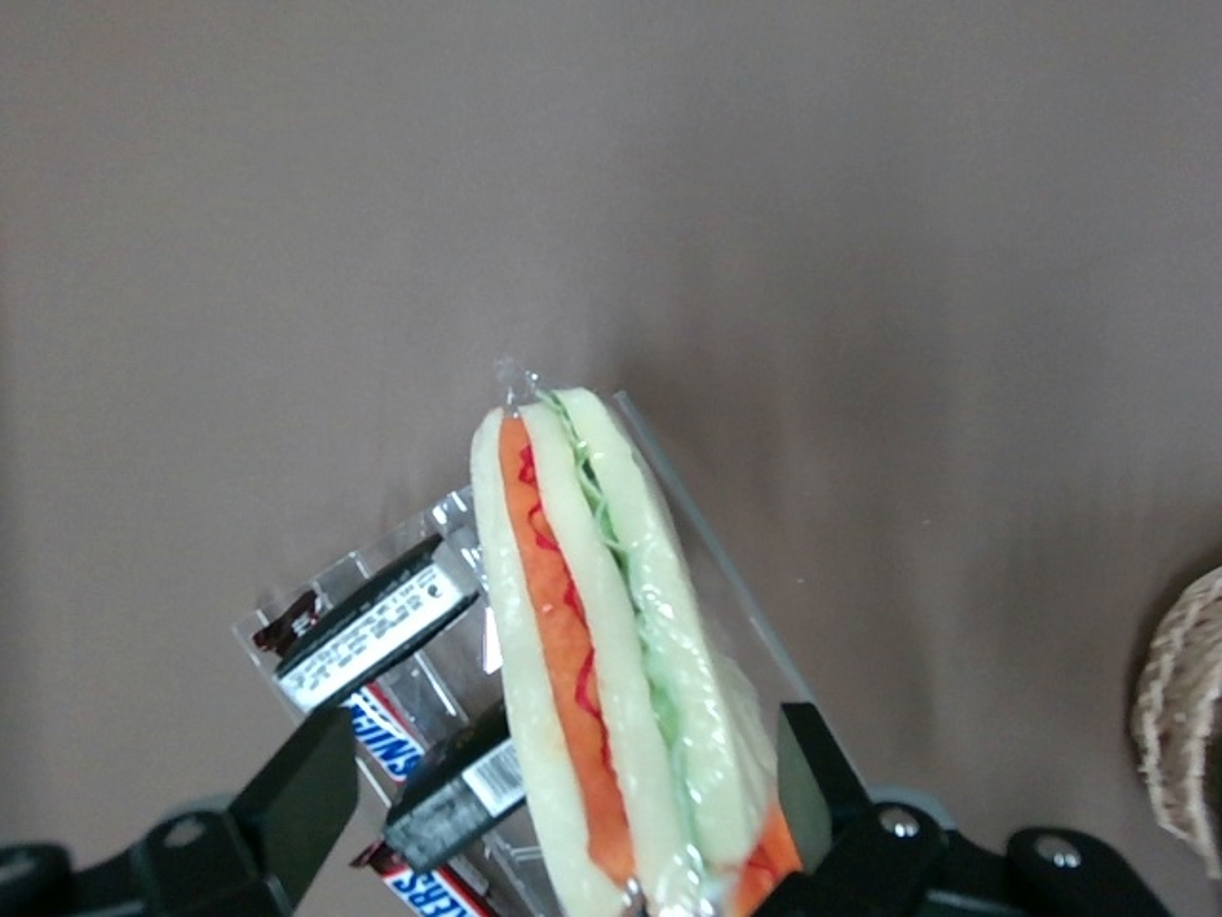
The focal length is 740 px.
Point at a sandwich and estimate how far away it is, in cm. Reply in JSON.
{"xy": [646, 759], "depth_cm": 16.3}
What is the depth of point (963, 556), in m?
0.40
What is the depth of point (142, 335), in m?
0.40
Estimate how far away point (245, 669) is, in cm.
41.6
